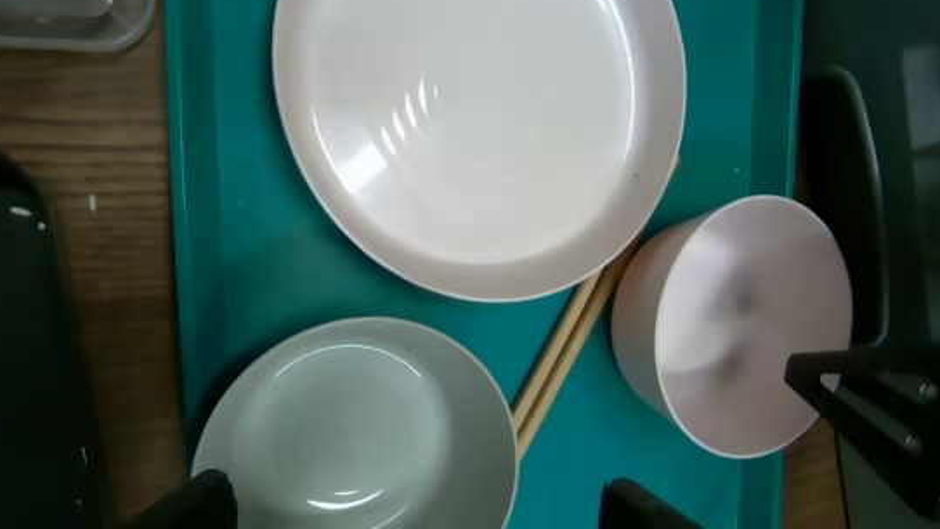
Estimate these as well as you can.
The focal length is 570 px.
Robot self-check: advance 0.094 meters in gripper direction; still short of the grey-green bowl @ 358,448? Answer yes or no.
yes
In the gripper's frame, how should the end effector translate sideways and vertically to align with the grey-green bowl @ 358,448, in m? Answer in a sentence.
Shift 0.026 meters left and 0.092 meters down.
